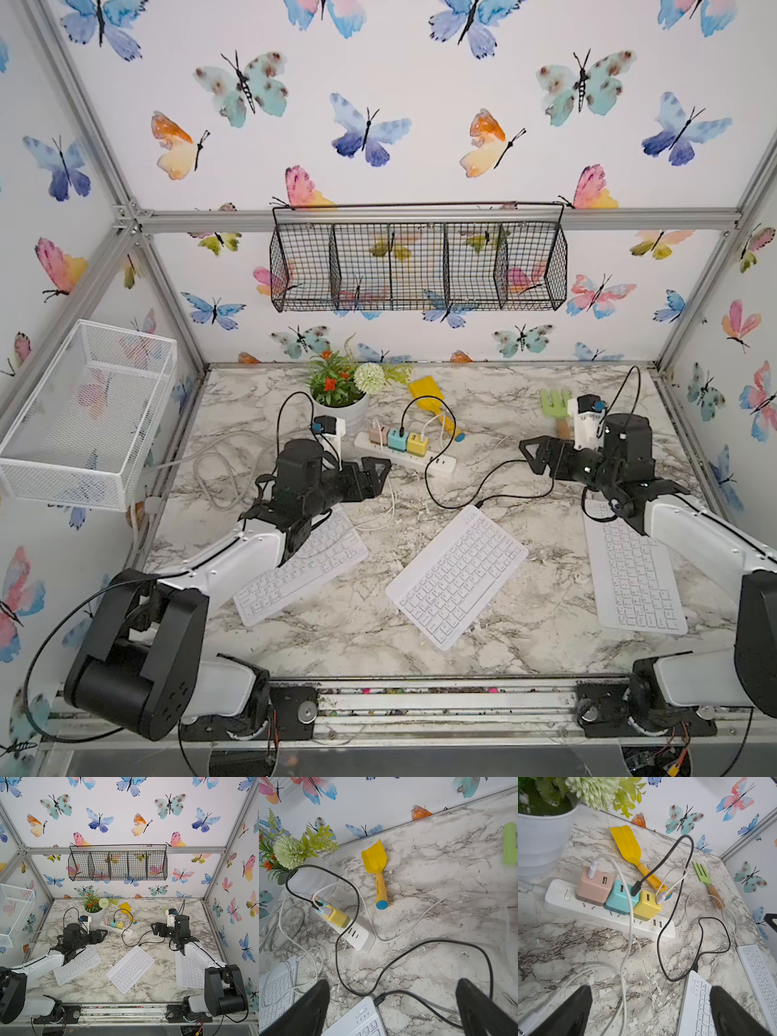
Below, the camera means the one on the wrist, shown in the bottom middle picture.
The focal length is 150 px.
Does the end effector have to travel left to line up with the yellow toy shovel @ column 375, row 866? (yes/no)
Yes.
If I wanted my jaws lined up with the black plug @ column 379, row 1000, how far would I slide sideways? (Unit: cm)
Looks like 1.8 centimetres to the left.
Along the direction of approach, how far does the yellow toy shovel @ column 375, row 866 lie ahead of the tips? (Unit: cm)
Roughly 33.6 centimetres.
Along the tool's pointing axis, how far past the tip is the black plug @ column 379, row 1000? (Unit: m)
About 0.088 metres.
